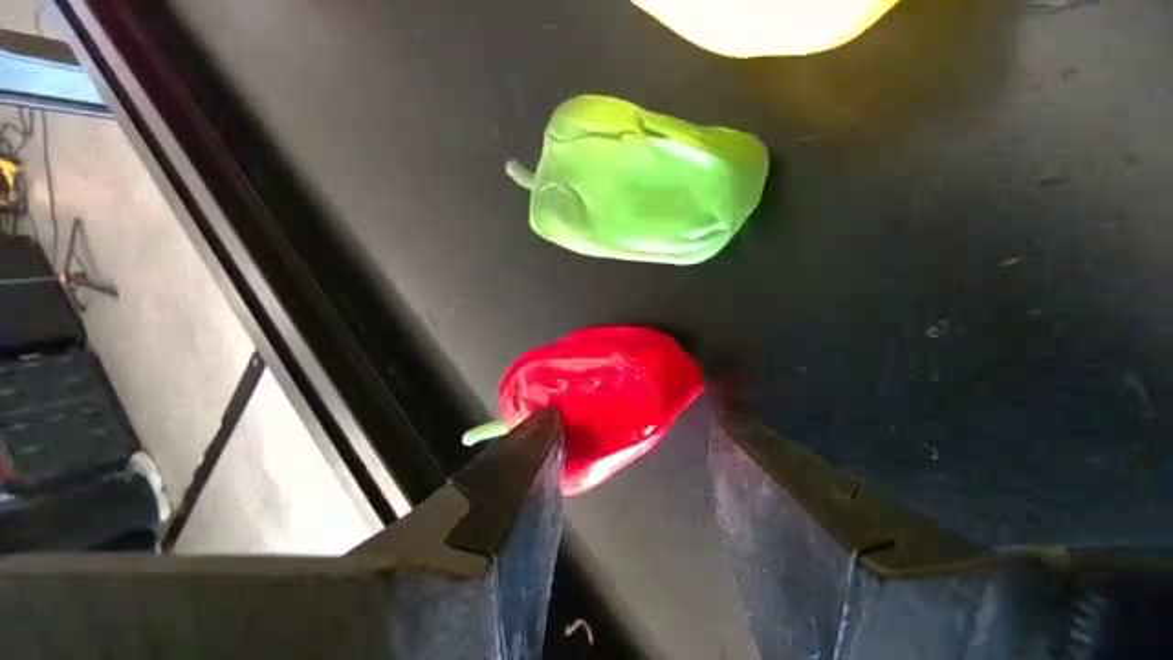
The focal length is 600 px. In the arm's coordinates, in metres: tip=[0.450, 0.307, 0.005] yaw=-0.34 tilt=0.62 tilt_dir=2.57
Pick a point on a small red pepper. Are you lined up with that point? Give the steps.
Small red pepper: at (603, 389)
Going straight down, the gripper lands at: (645, 438)
Offset right in the image ≈ -0.002 m
Offset up in the image ≈ 0.012 m
Image right, in the arm's axes = (cos(yaw), sin(yaw)) = (cos(-0.34), sin(-0.34)) = (0.943, -0.333)
Image up, in the arm's axes = (-sin(yaw), cos(yaw)) = (0.333, 0.943)
Move = offset right × image right + offset up × image up = -0.002 × (0.943, -0.333) + 0.012 × (0.333, 0.943) = (0.002, 0.012) m
Goal = tip + move = (0.450, 0.307) + (0.002, 0.012) = (0.452, 0.319) m
Length of the move = √(0.002² + 0.012²) = 0.012 m
Lined up (within 0.02 m)? 0.012 < 0.02, so yes
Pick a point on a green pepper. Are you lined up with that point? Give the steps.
Green pepper: at (646, 176)
Going straight down, the gripper lands at: (645, 438)
Offset right in the image ≈ 0.008 m
Offset up in the image ≈ 0.046 m
Image right, in the arm's axes = (cos(yaw), sin(yaw)) = (cos(-0.34), sin(-0.34)) = (0.943, -0.333)
Image up, in the arm's axes = (-sin(yaw), cos(yaw)) = (0.333, 0.943)
Move = offset right × image right + offset up × image up = 0.008 × (0.943, -0.333) + 0.046 × (0.333, 0.943) = (0.023, 0.041) m
Goal = tip + move = (0.450, 0.307) + (0.023, 0.041) = (0.473, 0.348) m
Length of the move = √(0.023² + 0.041²) = 0.047 m
Lined up (within 0.02 m)? 0.047 ≥ 0.02, so no
